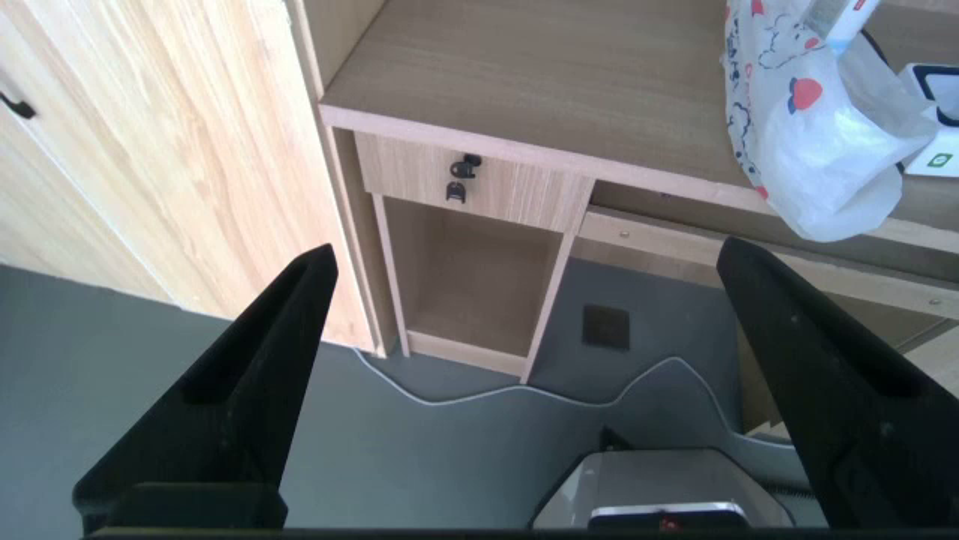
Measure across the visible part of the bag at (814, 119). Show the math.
True size ~ 24.5 cm
Opposite edges: (725, 30), (897, 202)
Size in the image = sqrt((897 - 725)**2 + (202 - 30)**2) = 243 px
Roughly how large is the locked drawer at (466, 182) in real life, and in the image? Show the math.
True size ~ 27.6 cm
Opposite edges: (361, 161), (585, 206)
Size in the image = sqrt((585 - 361)**2 + (206 - 161)**2) = 228 px
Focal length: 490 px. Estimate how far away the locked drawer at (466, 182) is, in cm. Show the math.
Distance from the camera = focal length * true size / size in the image = 490 * 27.6 / 228 = 59.3 cm
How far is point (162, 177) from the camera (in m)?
0.683
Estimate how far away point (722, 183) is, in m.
0.502
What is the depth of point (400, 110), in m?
0.528
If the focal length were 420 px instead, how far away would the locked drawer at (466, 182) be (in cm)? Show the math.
Distance from the camera = focal length * true size / size in the image = 420 * 27.6 / 228 = 50.8 cm
